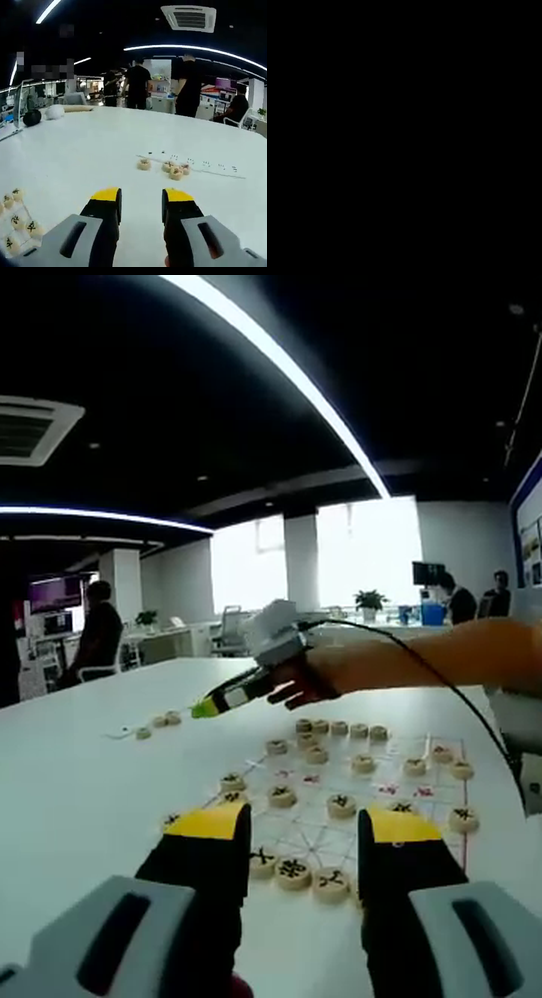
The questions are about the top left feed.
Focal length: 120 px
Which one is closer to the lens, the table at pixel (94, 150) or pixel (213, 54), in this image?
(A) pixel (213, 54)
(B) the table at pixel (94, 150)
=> B
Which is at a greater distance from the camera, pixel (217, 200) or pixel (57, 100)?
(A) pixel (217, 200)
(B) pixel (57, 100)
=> B
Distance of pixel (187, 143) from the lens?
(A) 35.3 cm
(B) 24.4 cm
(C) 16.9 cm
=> A
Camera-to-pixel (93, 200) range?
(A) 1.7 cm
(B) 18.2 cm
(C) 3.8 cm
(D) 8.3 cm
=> D
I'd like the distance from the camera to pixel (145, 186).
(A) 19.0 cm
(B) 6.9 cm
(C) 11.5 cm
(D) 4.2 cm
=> A
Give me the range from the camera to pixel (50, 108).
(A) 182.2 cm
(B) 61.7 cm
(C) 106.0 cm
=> B
